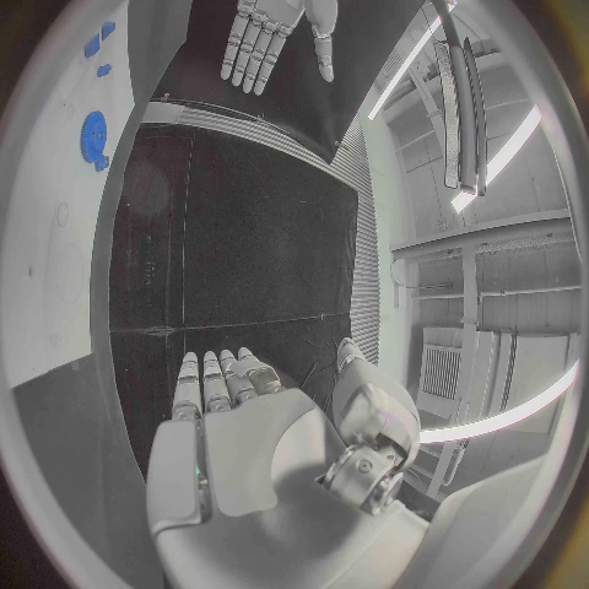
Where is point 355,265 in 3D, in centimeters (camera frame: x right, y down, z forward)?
(48.3, -16.6, 115.2)

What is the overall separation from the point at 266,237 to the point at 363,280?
2.605 ft

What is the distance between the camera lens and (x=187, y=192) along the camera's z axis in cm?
63.6

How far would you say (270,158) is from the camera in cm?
83.1

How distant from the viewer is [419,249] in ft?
4.24

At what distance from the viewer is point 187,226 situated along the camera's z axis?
632 mm

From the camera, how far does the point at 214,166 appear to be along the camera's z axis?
0.70 metres

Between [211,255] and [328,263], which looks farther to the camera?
[328,263]

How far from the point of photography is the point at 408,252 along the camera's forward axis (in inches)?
54.17

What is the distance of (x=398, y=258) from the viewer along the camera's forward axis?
1.44 meters

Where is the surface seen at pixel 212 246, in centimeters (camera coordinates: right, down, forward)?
(-34.1, -17.2, 68.4)

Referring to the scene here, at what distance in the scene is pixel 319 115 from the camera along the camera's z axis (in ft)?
2.50

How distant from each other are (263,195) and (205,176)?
1.026ft

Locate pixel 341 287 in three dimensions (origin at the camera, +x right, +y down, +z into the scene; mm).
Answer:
(350, -34, 1075)

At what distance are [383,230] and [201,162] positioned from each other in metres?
1.50

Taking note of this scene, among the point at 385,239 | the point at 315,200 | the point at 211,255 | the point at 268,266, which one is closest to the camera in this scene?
the point at 211,255

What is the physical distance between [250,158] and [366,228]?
97.8 centimetres

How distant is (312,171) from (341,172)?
0.28m

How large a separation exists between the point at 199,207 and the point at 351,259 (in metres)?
0.98

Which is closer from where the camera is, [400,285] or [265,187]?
[265,187]

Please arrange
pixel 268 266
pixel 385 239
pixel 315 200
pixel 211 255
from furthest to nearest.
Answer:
pixel 385 239, pixel 315 200, pixel 268 266, pixel 211 255

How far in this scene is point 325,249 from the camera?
39.86 inches

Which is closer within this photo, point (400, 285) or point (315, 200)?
point (315, 200)
